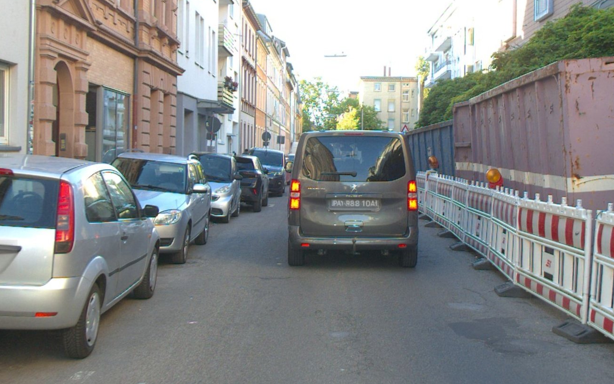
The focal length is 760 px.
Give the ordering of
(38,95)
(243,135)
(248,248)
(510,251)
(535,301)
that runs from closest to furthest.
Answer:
(535,301) → (510,251) → (248,248) → (38,95) → (243,135)

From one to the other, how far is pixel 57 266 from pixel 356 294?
13.0ft

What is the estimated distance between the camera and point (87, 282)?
5733 mm

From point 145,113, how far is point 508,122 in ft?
42.8

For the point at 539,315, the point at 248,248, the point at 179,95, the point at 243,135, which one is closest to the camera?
the point at 539,315

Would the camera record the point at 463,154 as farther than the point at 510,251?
Yes

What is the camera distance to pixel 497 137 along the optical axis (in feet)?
39.6

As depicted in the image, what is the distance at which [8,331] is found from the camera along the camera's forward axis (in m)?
5.50

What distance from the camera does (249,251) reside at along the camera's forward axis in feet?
41.6

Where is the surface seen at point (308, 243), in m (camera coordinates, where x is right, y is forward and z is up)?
(0.02, 10.07, -0.64)

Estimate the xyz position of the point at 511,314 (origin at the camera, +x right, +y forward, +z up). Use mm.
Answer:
(2082, 7846, -1183)

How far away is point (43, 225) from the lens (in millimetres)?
5594

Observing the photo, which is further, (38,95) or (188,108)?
(188,108)

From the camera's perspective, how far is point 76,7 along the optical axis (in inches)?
623

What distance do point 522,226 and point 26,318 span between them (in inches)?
225

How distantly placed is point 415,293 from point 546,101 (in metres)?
2.68

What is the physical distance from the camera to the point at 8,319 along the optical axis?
546 centimetres

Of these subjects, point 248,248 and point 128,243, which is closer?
point 128,243

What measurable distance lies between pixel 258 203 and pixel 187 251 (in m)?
10.1

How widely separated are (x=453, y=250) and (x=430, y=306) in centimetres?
514

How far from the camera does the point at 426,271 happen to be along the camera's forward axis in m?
10.7

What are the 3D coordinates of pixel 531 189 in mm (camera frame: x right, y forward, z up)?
(2982, 10118, 33)

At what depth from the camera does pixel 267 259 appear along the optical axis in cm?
1185
